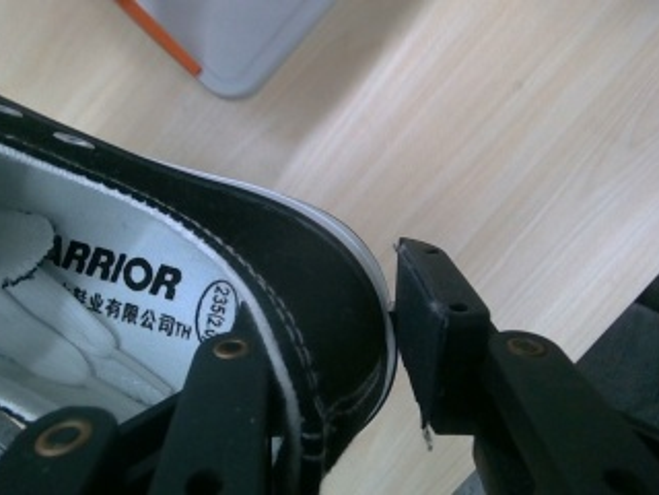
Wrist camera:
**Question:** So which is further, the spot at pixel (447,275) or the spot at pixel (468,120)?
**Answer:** Farther: the spot at pixel (468,120)

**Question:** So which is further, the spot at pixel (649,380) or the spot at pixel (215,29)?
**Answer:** Farther: the spot at pixel (649,380)

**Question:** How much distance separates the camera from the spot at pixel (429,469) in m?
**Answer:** About 0.312 m from the camera.

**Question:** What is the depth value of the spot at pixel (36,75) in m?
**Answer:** The depth is 0.298 m.

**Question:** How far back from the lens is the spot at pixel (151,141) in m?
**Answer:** I'd estimate 0.302 m.

